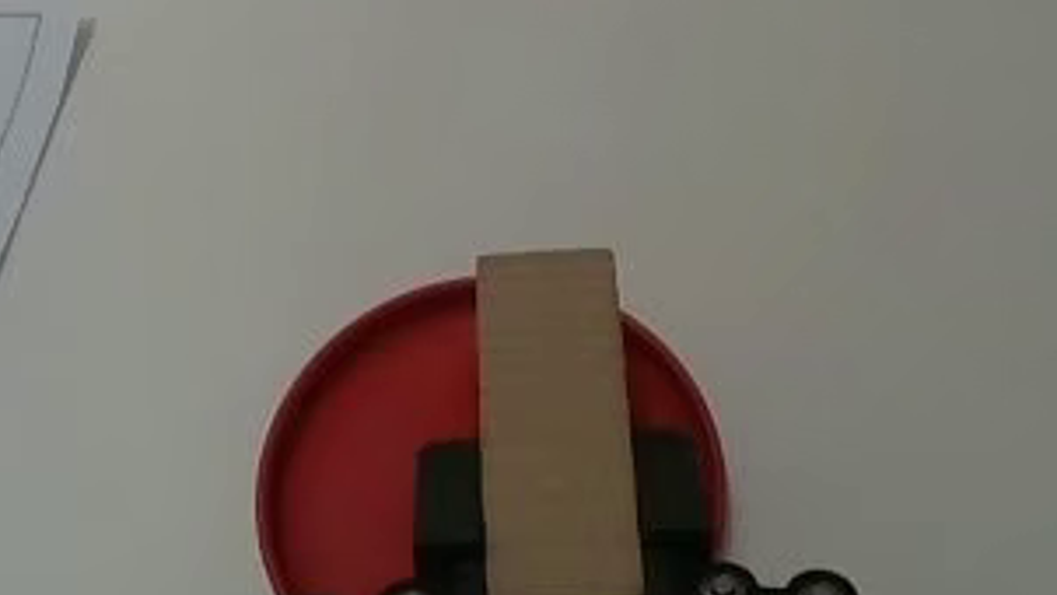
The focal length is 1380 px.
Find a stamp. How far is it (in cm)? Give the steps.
Location: (551, 376)
Edges: (479, 460), (630, 453)
Span in pixels = sqrt((630 - 479)^2 + (460 - 453)^2) = 151 px
Real span ≈ 1.8 cm
Distance from the camera = focal length * real span / span in pixels = 1380 * 1.8 / 151 = 16.5 cm
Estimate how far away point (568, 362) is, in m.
0.169
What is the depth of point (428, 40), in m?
0.252
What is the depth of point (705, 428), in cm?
20.3
